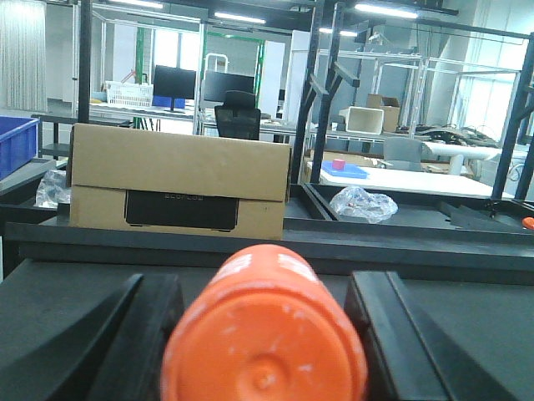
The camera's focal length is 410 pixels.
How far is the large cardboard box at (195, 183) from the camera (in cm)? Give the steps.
True span ≈ 46.0 cm
Opposite edges: (72, 175), (287, 190)
Apparent span = √((287 - 72)² + (190 - 175)²) = 216 px
Depth = focal length · true span / apparent span = 410 · 46.0 / 216 = 87.3 cm
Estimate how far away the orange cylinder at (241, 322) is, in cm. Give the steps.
True span ≈ 3.5 cm
Opposite edges: (178, 322), (350, 322)
Apparent span = 350 - 178 = 172 px
Depth = focal length · true span / apparent span = 410 · 3.5 / 172 = 8.3 cm
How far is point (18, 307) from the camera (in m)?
0.716
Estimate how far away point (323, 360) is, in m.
0.082
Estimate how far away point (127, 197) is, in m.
0.893
